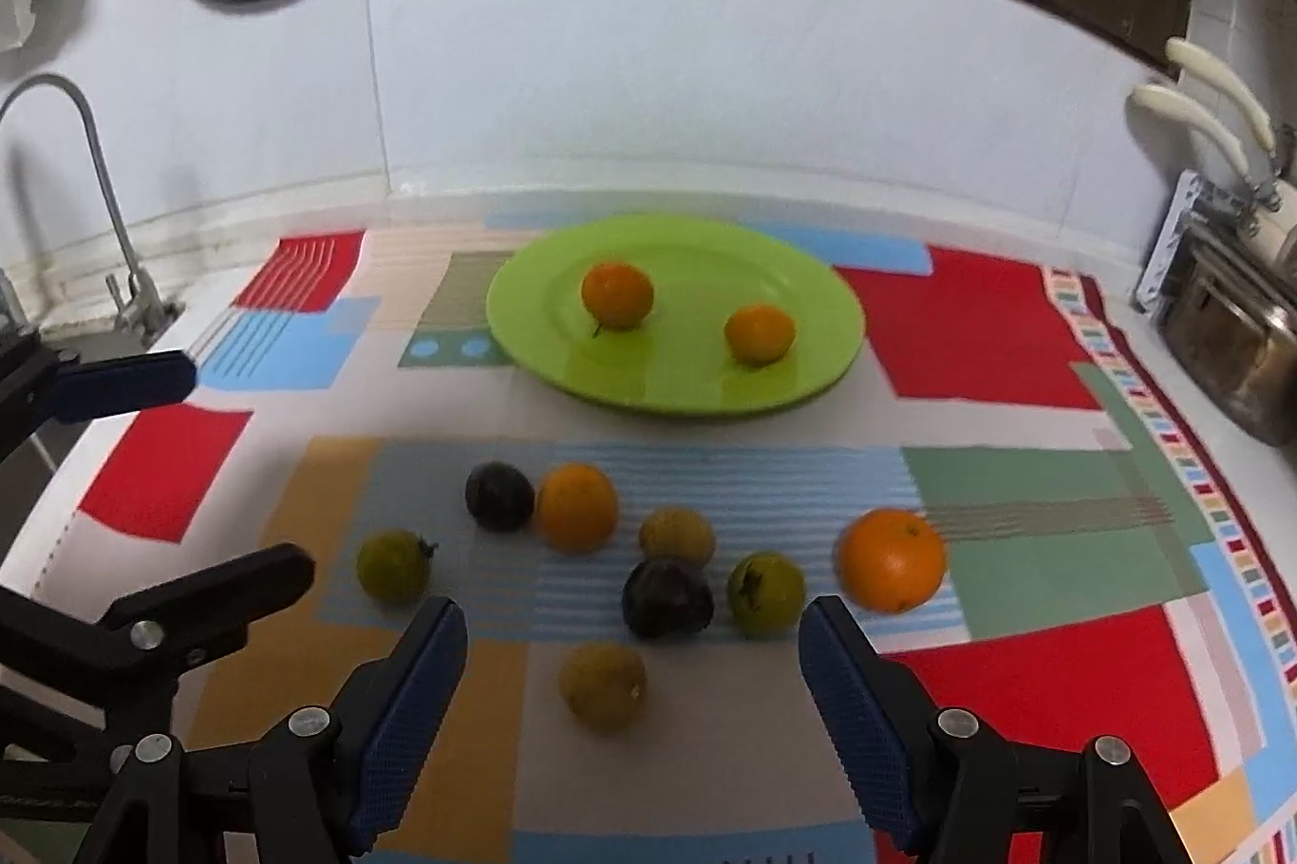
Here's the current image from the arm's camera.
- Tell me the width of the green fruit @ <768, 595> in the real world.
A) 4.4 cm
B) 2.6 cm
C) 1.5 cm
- B
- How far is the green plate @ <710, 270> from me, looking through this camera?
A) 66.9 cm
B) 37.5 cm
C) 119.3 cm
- B
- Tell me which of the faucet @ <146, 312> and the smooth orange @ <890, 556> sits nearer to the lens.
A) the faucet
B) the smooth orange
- B
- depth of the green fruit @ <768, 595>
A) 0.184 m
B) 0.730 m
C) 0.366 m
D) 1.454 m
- A
